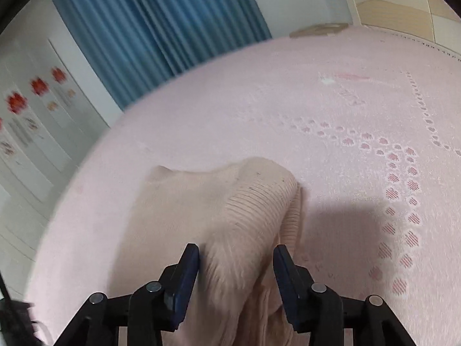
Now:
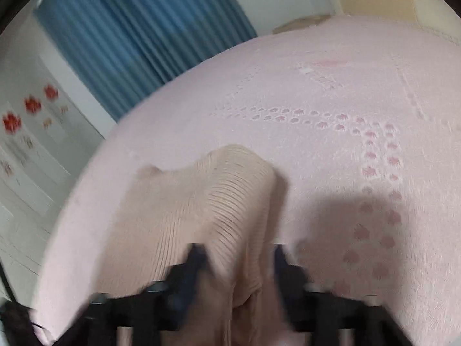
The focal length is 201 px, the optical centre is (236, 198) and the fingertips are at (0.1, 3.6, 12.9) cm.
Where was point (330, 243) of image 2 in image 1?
[356, 258]
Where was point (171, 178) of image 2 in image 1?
[190, 181]
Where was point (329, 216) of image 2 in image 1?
[354, 233]
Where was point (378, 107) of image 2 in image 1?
[399, 130]
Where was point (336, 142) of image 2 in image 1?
[362, 161]
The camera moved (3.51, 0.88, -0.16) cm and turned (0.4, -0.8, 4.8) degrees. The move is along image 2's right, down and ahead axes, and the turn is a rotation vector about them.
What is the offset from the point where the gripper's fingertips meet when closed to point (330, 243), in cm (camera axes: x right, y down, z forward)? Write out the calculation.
In image 1: (356, 258)
Lens distortion: too large to triangulate
Estimated depth ≈ 14.3 cm
Right of the camera ≈ 7.4 cm
Down from the camera ≈ 3.5 cm
From the fingertips = (right, down, depth) − fingertips = (7.4, 3.5, 14.3) − (0.1, 3.6, 12.9) = (7.3, -0.1, 1.4) cm
Would the fingertips close on that exact spot? no
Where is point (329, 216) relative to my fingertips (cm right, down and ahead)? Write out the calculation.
In image 1: (354, 233)
Lens distortion: too large to triangulate
Estimated depth ≈ 15.7 cm
Right of the camera ≈ 7.9 cm
Down from the camera ≈ 1.5 cm
From the fingertips = (right, down, depth) − fingertips = (7.9, 1.5, 15.7) − (0.1, 3.6, 12.9) = (7.8, -2.1, 2.8) cm
Would the fingertips close on that exact spot? no
